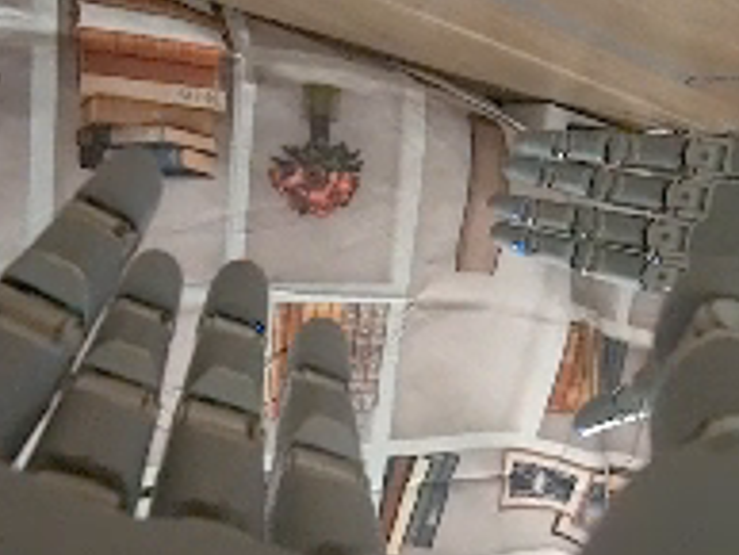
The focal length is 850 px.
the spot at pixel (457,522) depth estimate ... 38 in.
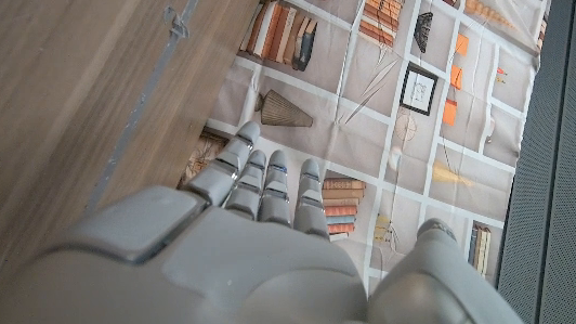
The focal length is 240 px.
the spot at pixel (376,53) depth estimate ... 24 in.
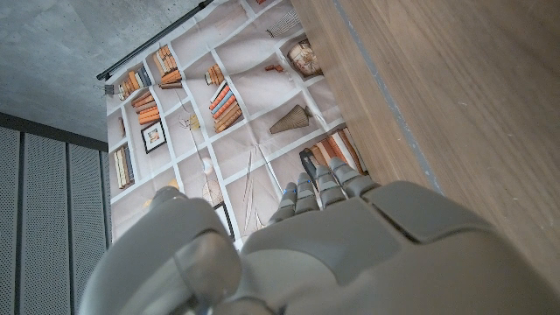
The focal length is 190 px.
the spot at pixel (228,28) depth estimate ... 31 in.
